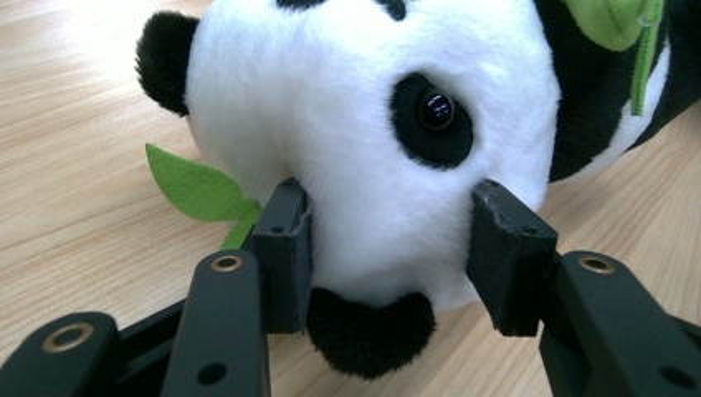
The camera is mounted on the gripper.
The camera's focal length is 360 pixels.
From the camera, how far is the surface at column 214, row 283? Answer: 6.3 centimetres
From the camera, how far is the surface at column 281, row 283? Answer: 7.4 centimetres
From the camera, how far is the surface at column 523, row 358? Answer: 15.2 centimetres
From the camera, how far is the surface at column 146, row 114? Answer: 17.7 centimetres
